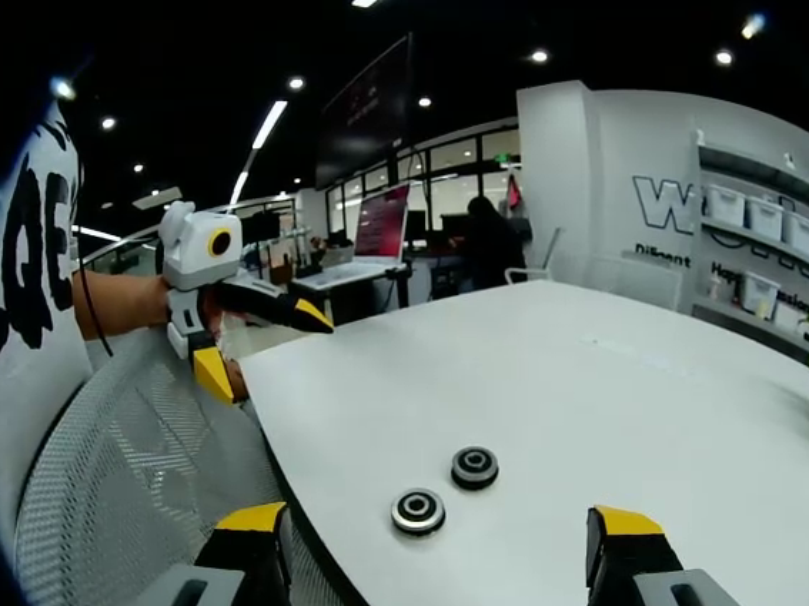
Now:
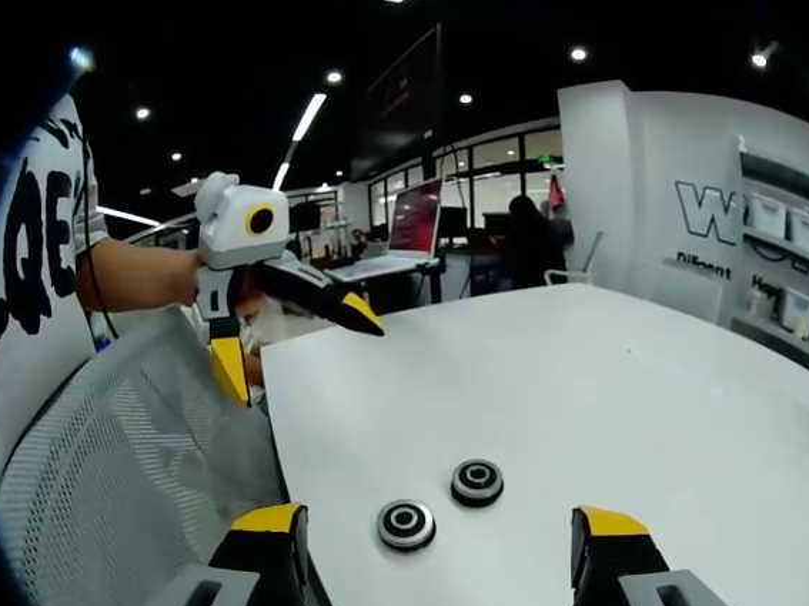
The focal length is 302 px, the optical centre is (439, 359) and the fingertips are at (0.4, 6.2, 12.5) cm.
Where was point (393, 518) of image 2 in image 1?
[406, 505]
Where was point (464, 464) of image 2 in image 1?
[462, 451]
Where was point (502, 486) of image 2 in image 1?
[498, 469]
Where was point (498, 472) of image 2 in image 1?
[493, 457]
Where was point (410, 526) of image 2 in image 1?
[422, 512]
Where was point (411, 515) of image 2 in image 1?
[423, 502]
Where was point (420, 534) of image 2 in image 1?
[432, 519]
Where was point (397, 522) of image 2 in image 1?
[410, 509]
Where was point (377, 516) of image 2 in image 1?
[391, 504]
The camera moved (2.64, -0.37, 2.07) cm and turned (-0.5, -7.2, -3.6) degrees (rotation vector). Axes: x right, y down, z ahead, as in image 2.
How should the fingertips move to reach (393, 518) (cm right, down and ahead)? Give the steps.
In image 1: (406, 505)
Lens distortion: large, but it mostly cancels out here
Without the rotation = (406, 505) rotated by (0.5, 7.2, 3.6) degrees = (435, 500)
Parallax in x = 435 - 393 = 42 px
Pixels from centre = 435 - 439 = -4 px
Depth = (focal length * move right - pixels from centre * move ahead) / parallax = (302 * 2.64 - (-4) * 2.07) / 42 = (797.28 - (-8.28)) / 42 = 805.56 / 42 = 19.2 cm
Right of the camera ≈ -3.3 cm
Down from the camera ≈ 11.4 cm
Offset = (right, down, depth) - fingertips = (-3.3, 11.4, 19.2) - (0.4, 6.2, 12.5) = (-3.7, 5.2, 6.7) cm
Between the fingers? no
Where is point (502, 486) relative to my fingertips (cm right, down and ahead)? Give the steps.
In image 1: (498, 469)
Lens distortion: too large to triangulate
Estimated depth ≈ 23.2 cm
Right of the camera ≈ 5.3 cm
Down from the camera ≈ 10.7 cm
Offset = (right, down, depth) - fingertips = (5.3, 10.7, 23.2) - (0.4, 6.2, 12.5) = (4.9, 4.5, 10.7) cm
Between the fingers? no
